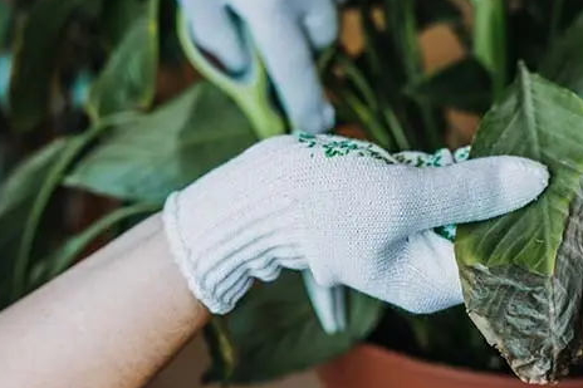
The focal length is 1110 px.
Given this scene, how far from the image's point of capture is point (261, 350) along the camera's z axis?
0.73m

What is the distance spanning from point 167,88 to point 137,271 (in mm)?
871

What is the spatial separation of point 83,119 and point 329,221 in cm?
74

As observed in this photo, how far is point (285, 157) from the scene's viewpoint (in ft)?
1.71

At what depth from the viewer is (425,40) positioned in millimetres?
1231

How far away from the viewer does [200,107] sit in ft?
2.47

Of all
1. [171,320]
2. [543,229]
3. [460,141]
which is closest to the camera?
[543,229]

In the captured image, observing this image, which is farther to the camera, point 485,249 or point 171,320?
point 171,320

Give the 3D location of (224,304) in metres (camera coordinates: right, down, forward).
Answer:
(-0.03, 0.06, 0.57)

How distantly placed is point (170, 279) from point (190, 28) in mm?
197

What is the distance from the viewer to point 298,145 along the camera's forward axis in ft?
1.74

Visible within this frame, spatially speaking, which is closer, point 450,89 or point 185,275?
point 185,275

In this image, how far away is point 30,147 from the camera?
126 centimetres

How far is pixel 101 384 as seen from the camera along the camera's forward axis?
58cm

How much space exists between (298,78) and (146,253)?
154 mm

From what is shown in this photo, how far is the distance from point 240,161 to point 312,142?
38 mm

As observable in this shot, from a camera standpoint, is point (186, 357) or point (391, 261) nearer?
point (391, 261)

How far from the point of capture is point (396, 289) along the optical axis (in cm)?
52

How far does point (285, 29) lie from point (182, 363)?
933 mm

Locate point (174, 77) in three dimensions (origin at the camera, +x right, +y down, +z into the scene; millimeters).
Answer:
(-144, -143, 1375)

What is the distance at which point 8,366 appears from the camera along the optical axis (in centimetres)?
57

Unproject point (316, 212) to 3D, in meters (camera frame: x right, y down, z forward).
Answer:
(0.01, 0.01, 0.51)

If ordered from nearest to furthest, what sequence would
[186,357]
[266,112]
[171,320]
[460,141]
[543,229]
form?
[543,229]
[171,320]
[266,112]
[460,141]
[186,357]
